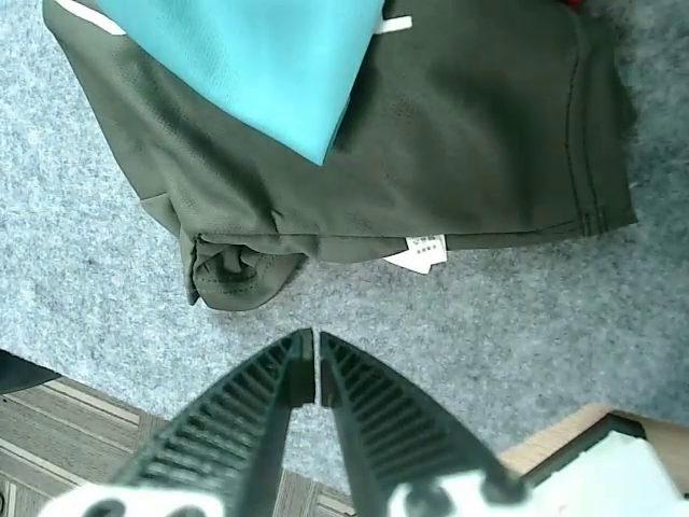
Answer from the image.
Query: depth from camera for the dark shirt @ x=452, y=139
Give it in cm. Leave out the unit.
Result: 16.6
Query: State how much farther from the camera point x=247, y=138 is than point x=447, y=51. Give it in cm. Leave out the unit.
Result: 5.3
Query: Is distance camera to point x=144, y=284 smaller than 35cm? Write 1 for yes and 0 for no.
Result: 1
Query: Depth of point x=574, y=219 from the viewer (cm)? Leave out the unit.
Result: 18.9
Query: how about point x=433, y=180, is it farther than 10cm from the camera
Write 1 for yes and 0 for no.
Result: 1
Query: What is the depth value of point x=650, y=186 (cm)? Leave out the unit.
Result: 19.5
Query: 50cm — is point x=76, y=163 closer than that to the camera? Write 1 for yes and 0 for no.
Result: 1
